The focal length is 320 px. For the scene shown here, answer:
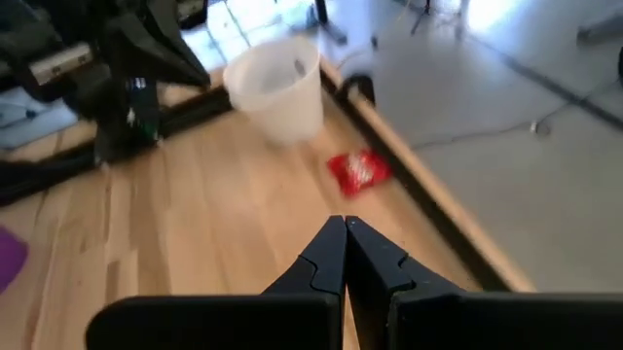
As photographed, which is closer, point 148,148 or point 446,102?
point 148,148

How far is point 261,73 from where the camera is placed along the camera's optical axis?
52.1cm

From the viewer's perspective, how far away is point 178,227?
450 mm

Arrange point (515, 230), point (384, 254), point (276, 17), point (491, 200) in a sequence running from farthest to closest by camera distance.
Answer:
1. point (276, 17)
2. point (491, 200)
3. point (515, 230)
4. point (384, 254)

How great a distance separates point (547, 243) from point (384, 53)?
151.5 cm

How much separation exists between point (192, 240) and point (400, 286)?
1.372 ft

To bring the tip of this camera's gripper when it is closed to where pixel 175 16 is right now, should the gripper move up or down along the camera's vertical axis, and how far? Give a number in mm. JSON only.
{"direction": "up", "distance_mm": 157}

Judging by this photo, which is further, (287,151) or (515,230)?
(515,230)

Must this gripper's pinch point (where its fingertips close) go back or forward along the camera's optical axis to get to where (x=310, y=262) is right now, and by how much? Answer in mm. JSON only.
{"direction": "back", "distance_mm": 38}

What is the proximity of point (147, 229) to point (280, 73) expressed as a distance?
32.3 cm

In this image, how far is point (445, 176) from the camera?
56.93 inches

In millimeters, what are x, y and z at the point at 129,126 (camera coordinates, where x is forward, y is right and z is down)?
(553, -331, -86)

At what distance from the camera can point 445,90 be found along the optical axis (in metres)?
1.800

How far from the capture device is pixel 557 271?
3.617ft

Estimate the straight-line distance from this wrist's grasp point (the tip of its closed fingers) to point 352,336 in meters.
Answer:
0.253

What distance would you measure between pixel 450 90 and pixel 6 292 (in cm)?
191.2

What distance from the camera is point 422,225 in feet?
1.231

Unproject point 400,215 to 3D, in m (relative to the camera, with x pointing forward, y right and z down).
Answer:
(0.390, 0.102, 0.049)

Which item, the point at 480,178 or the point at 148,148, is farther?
the point at 480,178

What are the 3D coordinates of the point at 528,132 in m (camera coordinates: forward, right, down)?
(1.500, 1.007, -0.206)

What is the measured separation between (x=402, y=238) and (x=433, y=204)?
56 millimetres

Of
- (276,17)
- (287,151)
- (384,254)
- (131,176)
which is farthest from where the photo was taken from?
(276,17)

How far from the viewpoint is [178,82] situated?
269 mm

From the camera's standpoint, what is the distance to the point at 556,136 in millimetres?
1454

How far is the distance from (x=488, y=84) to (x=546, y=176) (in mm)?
672

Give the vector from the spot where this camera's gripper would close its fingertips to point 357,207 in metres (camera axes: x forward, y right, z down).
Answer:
(0.301, 0.041, 0.023)

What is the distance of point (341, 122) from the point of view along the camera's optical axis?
0.518m
